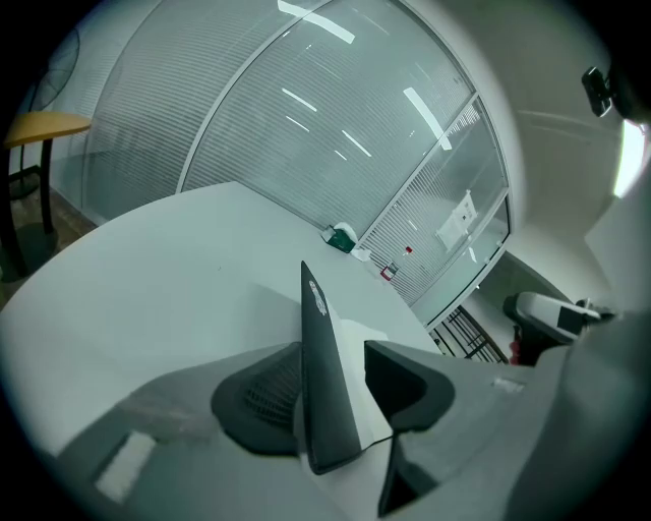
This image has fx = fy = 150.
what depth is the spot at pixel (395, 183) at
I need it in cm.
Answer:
81.7 centimeters.
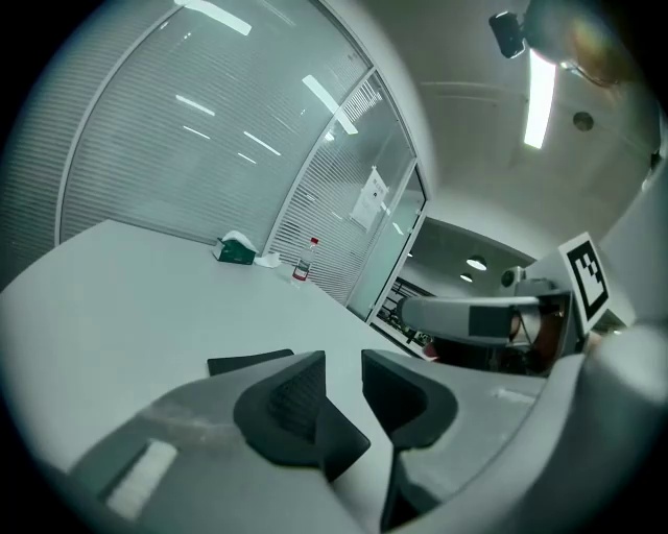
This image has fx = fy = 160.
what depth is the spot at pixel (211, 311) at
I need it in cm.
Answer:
27.6 centimeters.
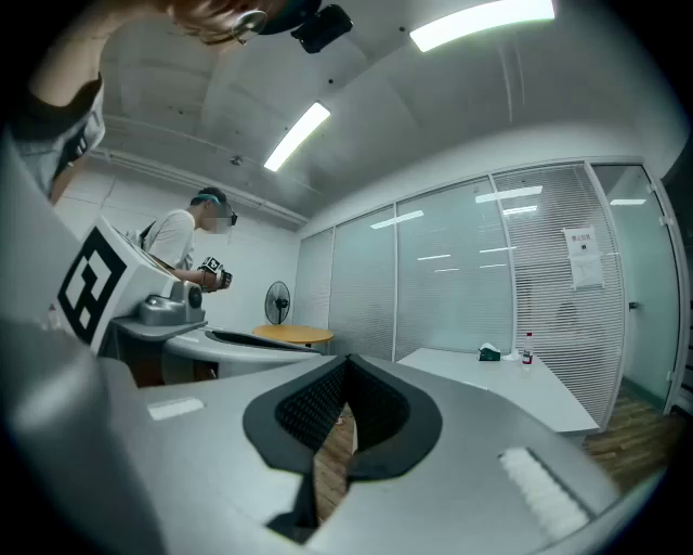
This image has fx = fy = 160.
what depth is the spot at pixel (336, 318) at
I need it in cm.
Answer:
222.9 centimeters.
